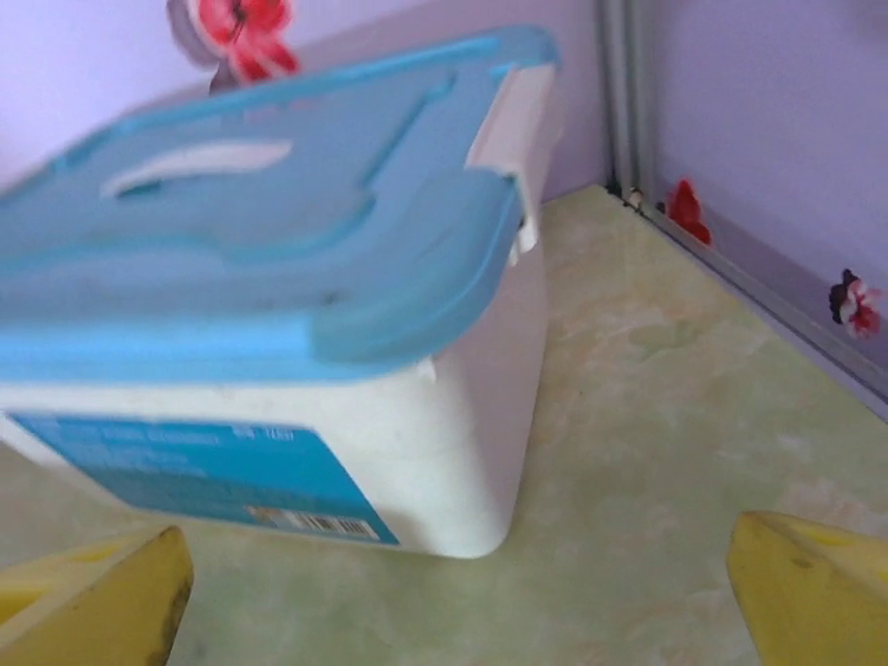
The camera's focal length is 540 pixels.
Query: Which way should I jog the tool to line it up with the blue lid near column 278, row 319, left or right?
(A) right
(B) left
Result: (B) left
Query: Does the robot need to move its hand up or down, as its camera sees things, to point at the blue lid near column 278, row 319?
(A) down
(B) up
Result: (B) up
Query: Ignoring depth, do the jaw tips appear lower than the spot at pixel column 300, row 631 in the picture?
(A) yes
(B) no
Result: (B) no
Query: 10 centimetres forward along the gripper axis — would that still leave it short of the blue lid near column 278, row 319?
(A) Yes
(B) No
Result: (B) No
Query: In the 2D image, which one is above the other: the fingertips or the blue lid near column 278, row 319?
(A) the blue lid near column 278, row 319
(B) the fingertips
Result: (A) the blue lid near column 278, row 319
